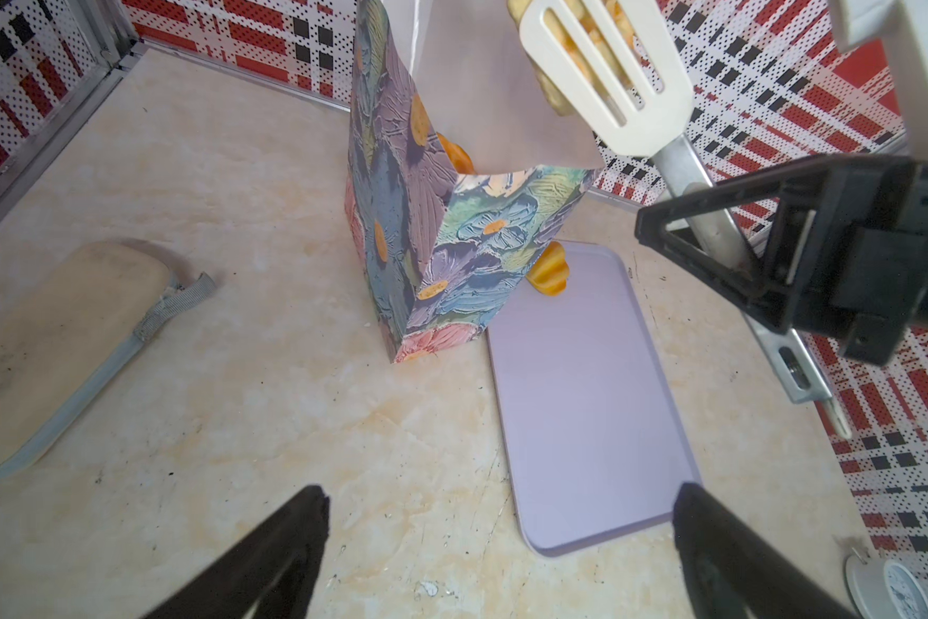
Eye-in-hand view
Sideways, where's the floral paper bag near (452, 235) compared to the fingertips? No need to be exact. Reply in plain English.
Maybe 0.03 m left.
Camera distance of the lilac tray near (600, 457)? No need to be exact. Reply in plain English.
Somewhere near 0.44 m.
How far should I advance the hand so its fingertips are level with the floral paper bag near (452, 235)? No need to be exact. Reply in plain English.
0.16 m from the fingertips.
How far across, left or right, is the lilac tray near (600, 457) from the jaws? No need to be exact. Reply in plain English.
About 0.13 m right, I think.
